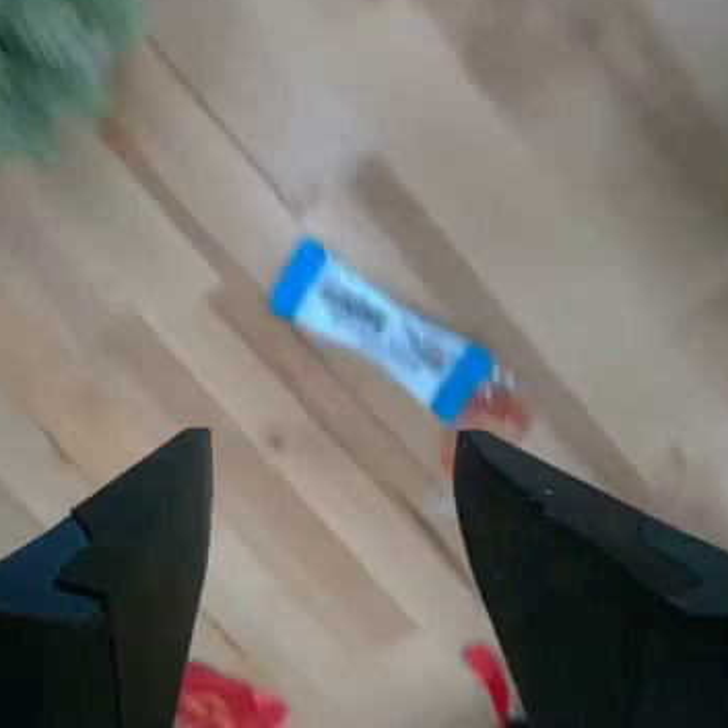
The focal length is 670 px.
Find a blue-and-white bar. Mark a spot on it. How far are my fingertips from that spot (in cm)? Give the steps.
Where the fingertips would meet: pixel (351, 467), depth ≈ 10.9 cm
Blue-and-white bar: pixel (378, 337), depth ≈ 27.9 cm
Ahead = object depth − fingertip depth = 27.9 − 10.9 = 17.0 cm
Right of the fingertips ≈ 2.8 cm
Down from the fingertips ≈ -2.5 cm
Total distance = √(ahead² + right² + down²) = √(17.0² + 2.8² + (-2.5)²) = 17.4 cm
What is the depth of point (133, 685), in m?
0.06
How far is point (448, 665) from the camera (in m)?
0.34
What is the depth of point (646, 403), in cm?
27.8
